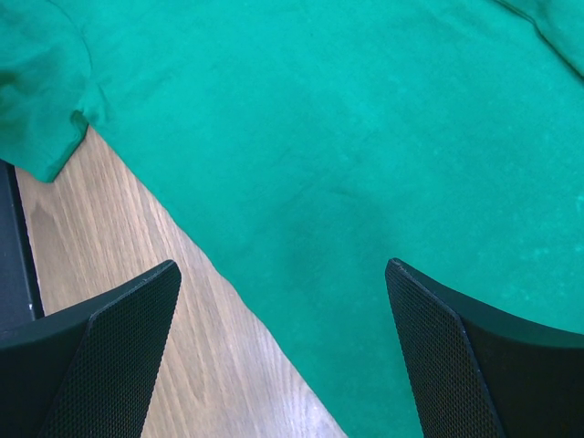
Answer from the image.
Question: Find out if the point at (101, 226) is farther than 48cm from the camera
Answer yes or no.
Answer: No.

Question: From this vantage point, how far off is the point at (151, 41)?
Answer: 29.6cm.

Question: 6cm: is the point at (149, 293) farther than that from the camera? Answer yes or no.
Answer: Yes.

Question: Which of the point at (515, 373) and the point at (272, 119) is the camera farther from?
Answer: The point at (272, 119).

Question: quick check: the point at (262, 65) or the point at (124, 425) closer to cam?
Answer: The point at (124, 425).

